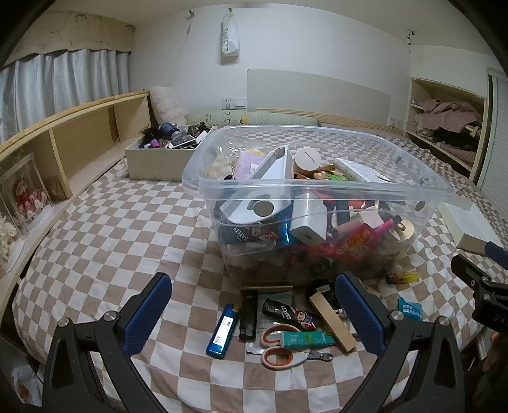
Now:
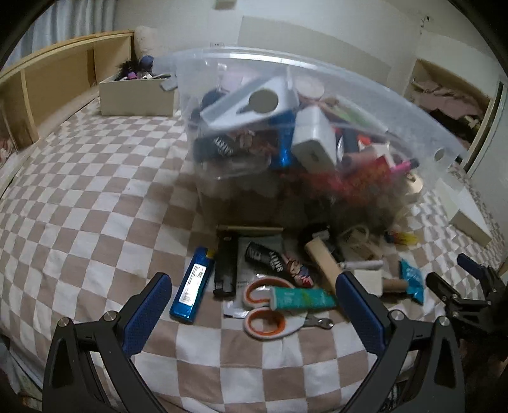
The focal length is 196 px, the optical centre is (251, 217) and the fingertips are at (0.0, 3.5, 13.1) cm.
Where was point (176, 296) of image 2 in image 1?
[211, 339]
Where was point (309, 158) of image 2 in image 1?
[304, 237]
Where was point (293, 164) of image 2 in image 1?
[293, 242]
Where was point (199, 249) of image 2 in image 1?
[227, 305]
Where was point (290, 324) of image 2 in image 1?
[296, 358]
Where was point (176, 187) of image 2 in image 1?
[206, 254]
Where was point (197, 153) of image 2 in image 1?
[222, 236]
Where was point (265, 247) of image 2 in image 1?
[278, 302]
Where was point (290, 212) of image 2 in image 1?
[297, 273]
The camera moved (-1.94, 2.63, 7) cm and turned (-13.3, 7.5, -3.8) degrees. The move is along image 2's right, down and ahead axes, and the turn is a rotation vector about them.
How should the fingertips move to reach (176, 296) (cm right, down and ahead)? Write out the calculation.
Match in image 1: (211, 339)
Lens distortion: too large to triangulate
Depth: about 16.7 cm
Right of the camera: about -7.2 cm
Down from the camera: about 7.5 cm
From the fingertips = (right, down, depth) - fingertips = (-7.2, 7.5, 16.7) - (0.0, 3.5, 13.1) = (-7.2, 4.0, 3.6) cm
Between the fingers? no
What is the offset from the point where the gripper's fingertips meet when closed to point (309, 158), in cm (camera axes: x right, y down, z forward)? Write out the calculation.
Match in image 1: (304, 237)
Lens distortion: too large to triangulate
Depth: about 15.4 cm
Right of the camera: about 4.8 cm
Down from the camera: about -5.0 cm
From the fingertips = (right, down, depth) - fingertips = (4.8, -5.0, 15.4) - (0.0, 3.5, 13.1) = (4.8, -8.5, 2.3) cm
Between the fingers? no
